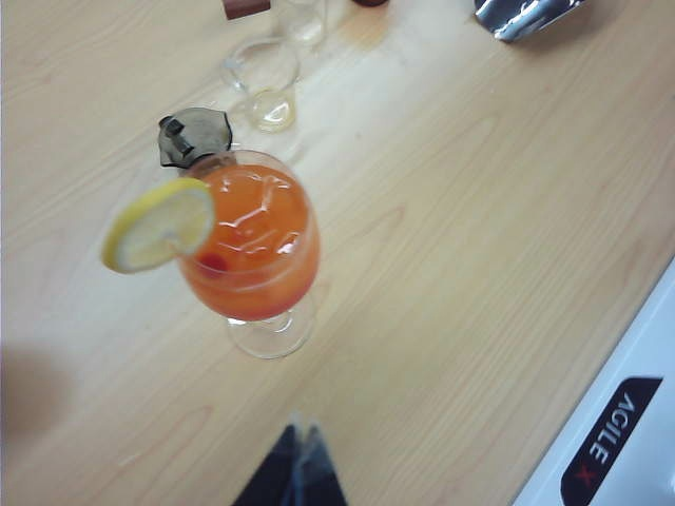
Would you say the surface at (141, 26) lies more than 20 centimeters from where the camera is?
Yep
The surface at (223, 168) is how far from the camera?
24.4 centimeters
what is distance of the surface at (476, 186) to the camera
46.8 centimeters
i need the depth for the surface at (461, 189)
46.5 centimeters
Depth estimate for the surface at (170, 381), please.
38.3 centimeters
Is the surface at (227, 241) or the surface at (460, 56) the nearer one?
The surface at (227, 241)
